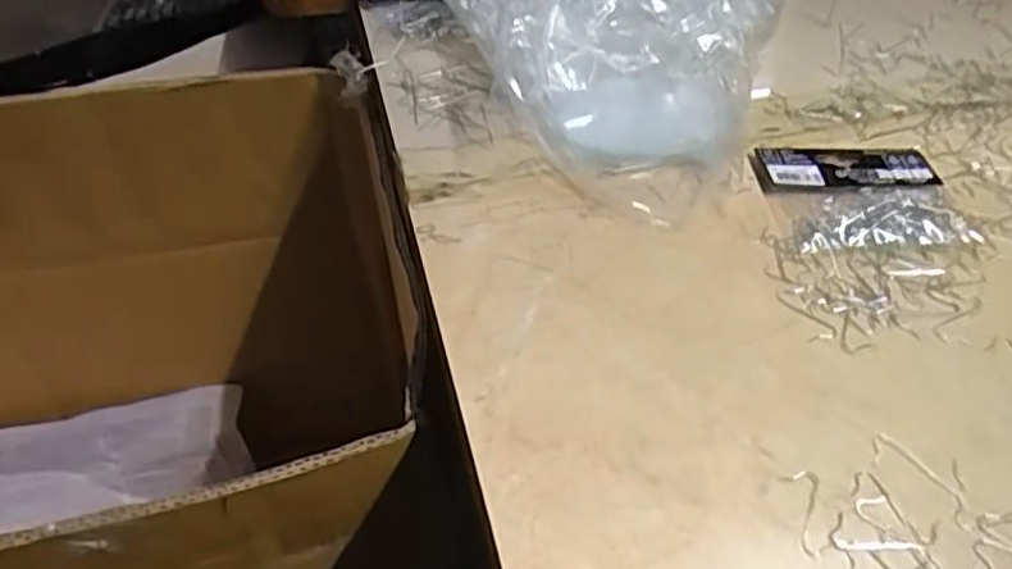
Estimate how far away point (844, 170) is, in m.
0.471
